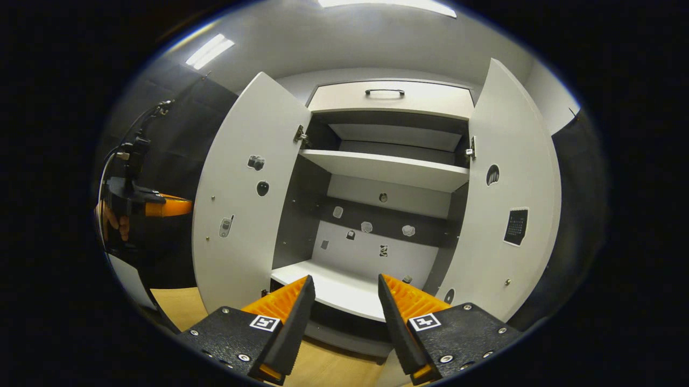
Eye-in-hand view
1. Under 1000 mm from the camera, the drawer near [393, 99]?
Yes.
2. Point [347, 246] is it farther from camera than the white shoe cabinet near [387, 166]?
Yes.
3. Depth reading at point [278, 285]? Use mm. Just the number.
509
4. how far is it the white shoe cabinet near [387, 166] to the drawer near [393, 99]
Use mm. Just the number.
243
5. So how far is point [265, 241] from point [447, 85]? Use mm. Just the number.
802
